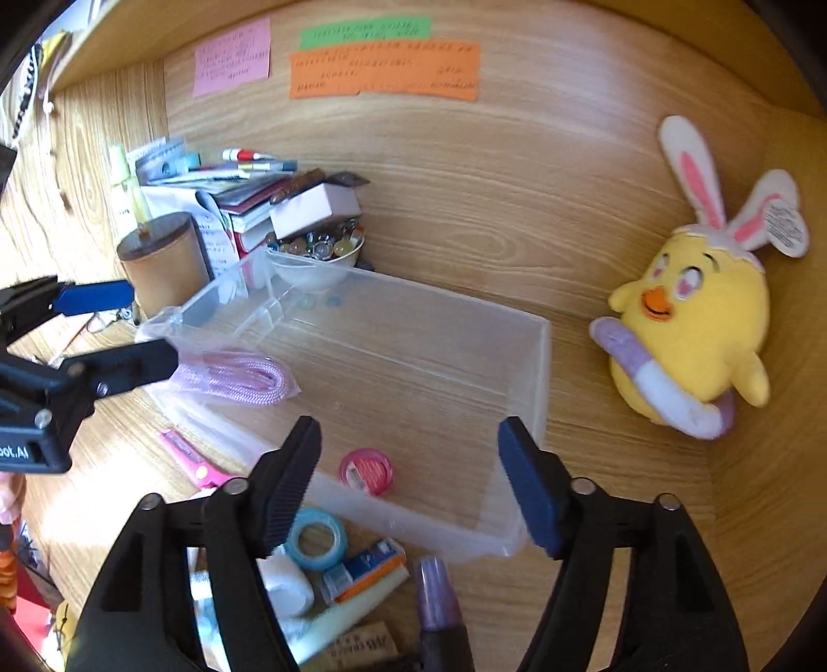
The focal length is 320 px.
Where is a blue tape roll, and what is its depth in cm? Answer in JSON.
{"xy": [317, 538], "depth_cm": 16.2}
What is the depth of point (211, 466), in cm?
18.5
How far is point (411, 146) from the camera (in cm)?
28.0
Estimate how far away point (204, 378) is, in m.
0.15
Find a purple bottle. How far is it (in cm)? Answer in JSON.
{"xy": [440, 605], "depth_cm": 12.0}
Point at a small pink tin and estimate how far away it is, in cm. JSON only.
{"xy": [366, 471], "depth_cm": 18.8}
